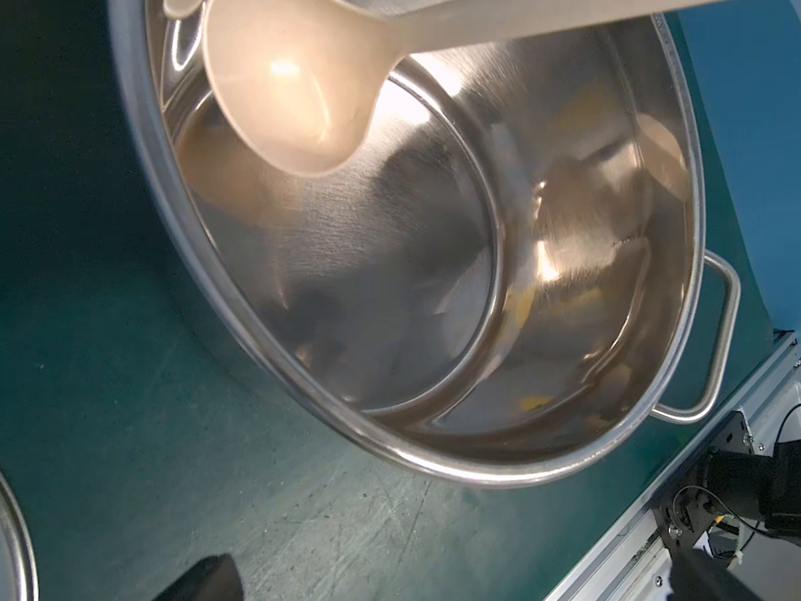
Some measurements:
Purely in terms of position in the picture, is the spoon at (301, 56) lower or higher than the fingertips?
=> In the picture, the spoon at (301, 56) appears higher than the fingertips.
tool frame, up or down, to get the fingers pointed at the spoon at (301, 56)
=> You'd move up.
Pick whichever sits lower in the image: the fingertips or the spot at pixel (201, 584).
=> In the image, the spot at pixel (201, 584) appears lower than the fingertips.
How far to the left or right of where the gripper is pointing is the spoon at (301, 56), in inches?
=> It's 2.7 in to the left.
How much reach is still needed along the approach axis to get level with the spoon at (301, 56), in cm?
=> About 16.2 cm, forward only.
